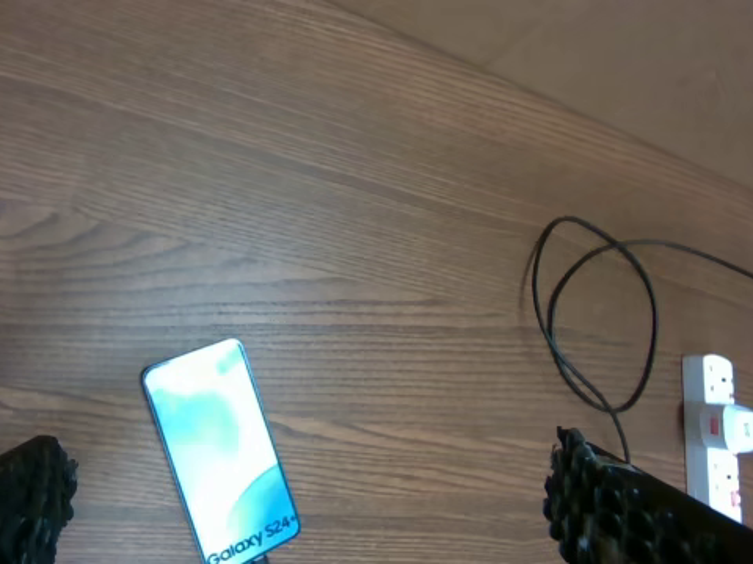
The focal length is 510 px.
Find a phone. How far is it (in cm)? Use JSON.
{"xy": [200, 386], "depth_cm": 37.1}
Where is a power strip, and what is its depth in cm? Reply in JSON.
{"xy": [709, 378], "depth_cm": 58.1}
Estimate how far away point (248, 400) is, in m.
0.384
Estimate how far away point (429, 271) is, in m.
0.477
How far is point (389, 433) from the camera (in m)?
0.438
